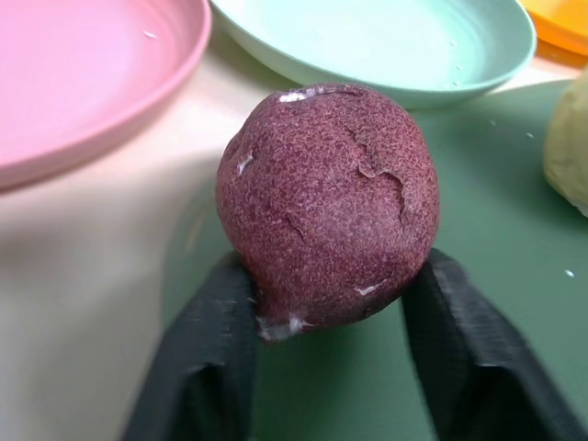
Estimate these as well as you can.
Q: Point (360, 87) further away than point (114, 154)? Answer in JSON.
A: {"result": false}
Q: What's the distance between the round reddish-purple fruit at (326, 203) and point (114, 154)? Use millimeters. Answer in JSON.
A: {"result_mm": 106}
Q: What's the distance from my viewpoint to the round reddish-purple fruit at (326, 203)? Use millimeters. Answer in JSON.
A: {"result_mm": 70}
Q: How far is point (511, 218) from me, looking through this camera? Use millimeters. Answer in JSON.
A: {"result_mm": 147}
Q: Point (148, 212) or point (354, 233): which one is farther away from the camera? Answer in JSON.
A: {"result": "point (148, 212)"}
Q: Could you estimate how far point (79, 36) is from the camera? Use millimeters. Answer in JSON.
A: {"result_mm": 175}
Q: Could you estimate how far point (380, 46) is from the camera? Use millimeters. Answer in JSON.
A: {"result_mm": 217}
